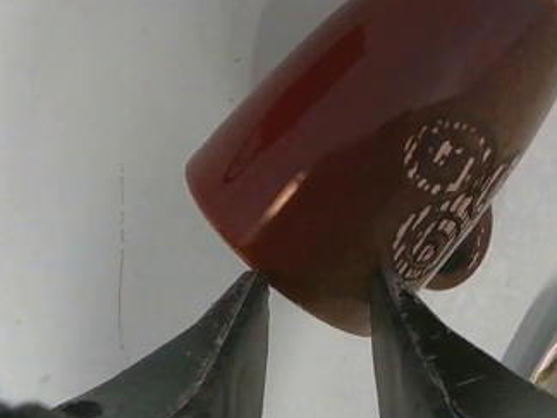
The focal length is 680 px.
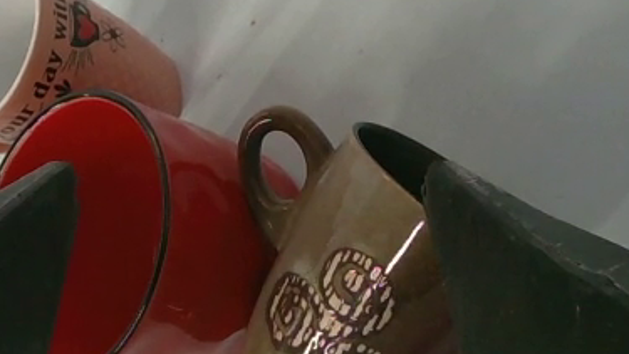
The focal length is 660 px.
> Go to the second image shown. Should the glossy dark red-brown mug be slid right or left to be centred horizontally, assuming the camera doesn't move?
Right
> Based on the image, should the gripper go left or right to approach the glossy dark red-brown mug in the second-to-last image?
Right
